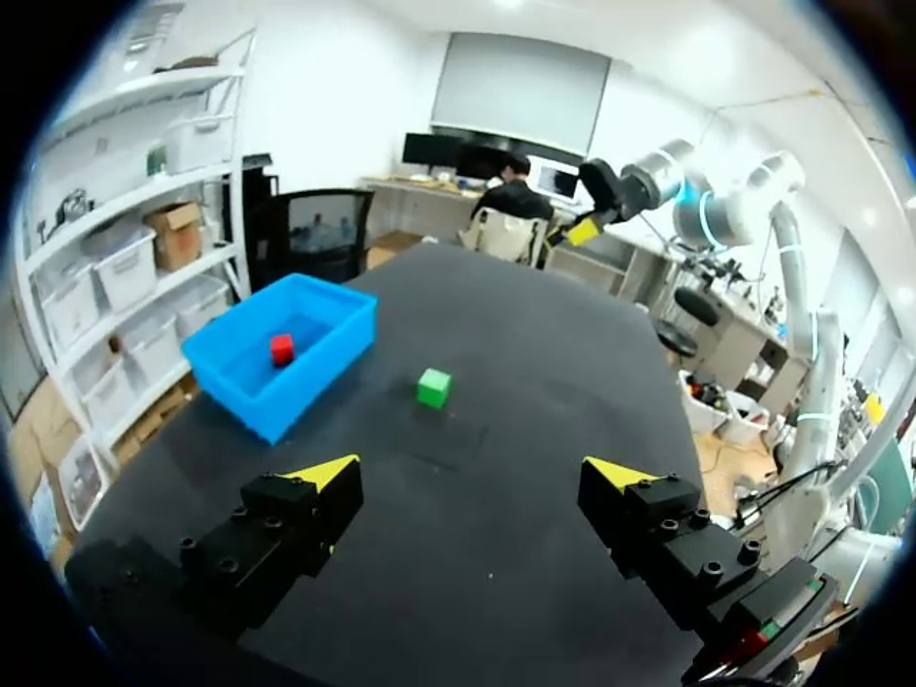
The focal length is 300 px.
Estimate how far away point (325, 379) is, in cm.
33.0
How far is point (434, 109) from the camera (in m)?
2.575
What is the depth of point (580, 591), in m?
0.193
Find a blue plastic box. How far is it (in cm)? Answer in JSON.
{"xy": [329, 318], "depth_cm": 41.9}
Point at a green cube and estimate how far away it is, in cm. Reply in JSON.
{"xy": [434, 385], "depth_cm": 34.0}
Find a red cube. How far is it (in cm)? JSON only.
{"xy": [281, 344], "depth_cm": 33.2}
